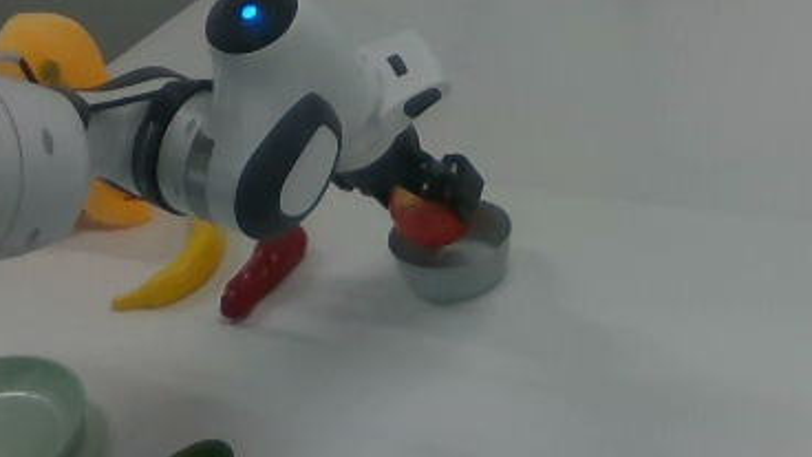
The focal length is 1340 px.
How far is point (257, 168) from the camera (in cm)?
93.2
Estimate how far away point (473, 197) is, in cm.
115.7
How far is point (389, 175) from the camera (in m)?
1.103
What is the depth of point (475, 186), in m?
1.166
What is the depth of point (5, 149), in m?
0.726
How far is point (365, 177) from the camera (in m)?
1.098
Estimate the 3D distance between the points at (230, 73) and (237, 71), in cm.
0.6
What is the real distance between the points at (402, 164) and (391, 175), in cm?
1.3
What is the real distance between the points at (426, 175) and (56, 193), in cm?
43.3
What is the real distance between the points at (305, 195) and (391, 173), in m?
0.149
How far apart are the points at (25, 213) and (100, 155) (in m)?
0.225
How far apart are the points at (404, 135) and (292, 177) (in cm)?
17.3
